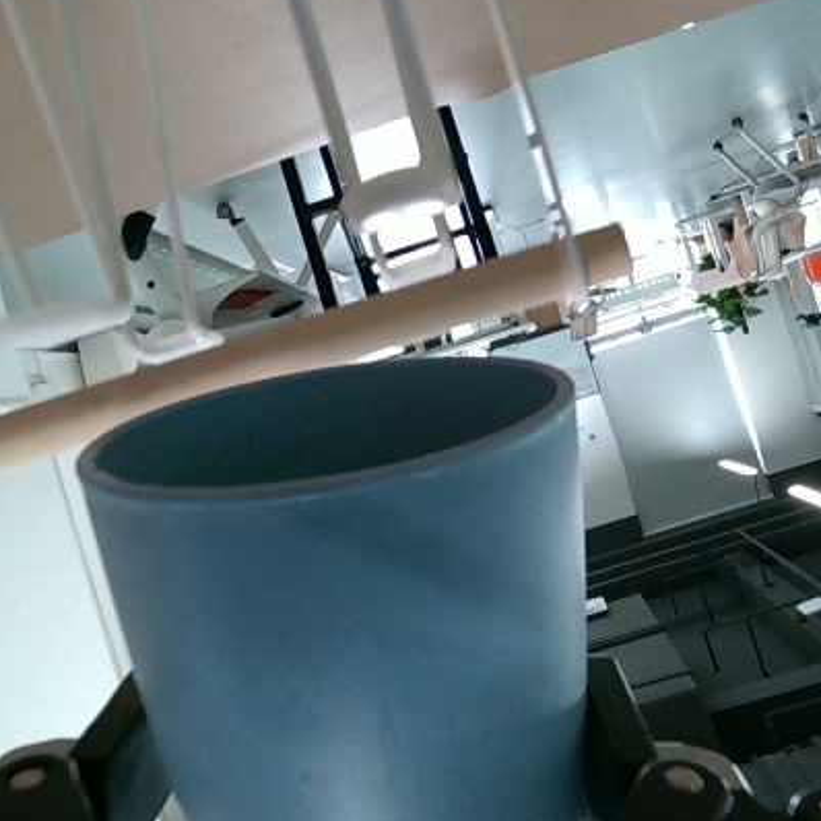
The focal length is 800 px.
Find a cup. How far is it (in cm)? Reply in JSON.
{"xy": [355, 615], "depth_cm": 9.3}
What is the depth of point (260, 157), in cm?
53.9
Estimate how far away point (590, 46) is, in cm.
52.3
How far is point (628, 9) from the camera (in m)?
0.486
